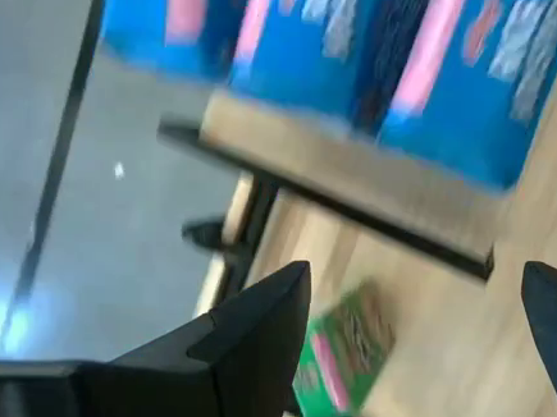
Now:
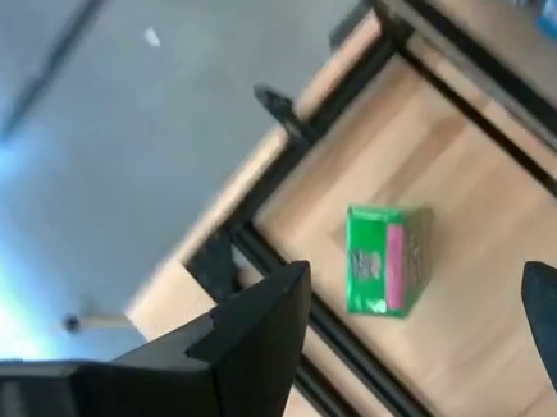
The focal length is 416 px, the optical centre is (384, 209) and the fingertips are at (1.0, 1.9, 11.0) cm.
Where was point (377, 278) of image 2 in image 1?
[319, 385]
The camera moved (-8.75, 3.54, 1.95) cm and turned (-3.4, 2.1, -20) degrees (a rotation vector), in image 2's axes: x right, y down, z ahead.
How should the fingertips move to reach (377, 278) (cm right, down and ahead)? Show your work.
Same point in image 1: (319, 385)
Lens distortion: small
Corrected for the turn = (319, 385) rotated by (3.4, -2.1, 20) degrees = (254, 324)
Disparity in x = 254 - 377 = -123 px
Pixels from centre = 254 - 384 = -130 px
Depth = (focal length * move right - pixels from centre * move ahead) / disparity = (416 * (-8.75) - (-130) * 1.95) / (-123) = (-3640 - (-253.5)) / (-123) = -3386.5 / (-123) = 27.5 cm
Right of the camera = (x - centre x) * depth / focal length = (377 - 384) * 27.5 / 416 = -0.5 cm
Down from the camera = (y - centre y) * depth / focal length = (278 - 209) * 27.5 / 416 = 4.6 cm
Offset = (right, down, depth) - fingertips = (-0.5, 4.6, 27.5) - (1.0, 1.9, 11.0) = (-1.5, 2.7, 16.5) cm
Is that point where the fingertips would close? no
